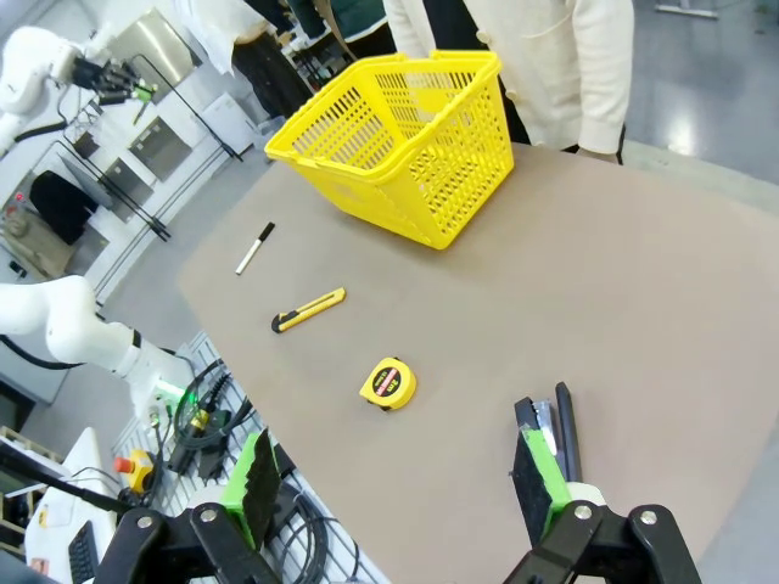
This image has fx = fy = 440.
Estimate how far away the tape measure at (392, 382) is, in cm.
52.4
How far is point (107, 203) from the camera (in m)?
3.675
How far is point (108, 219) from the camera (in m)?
3.823
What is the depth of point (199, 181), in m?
4.180
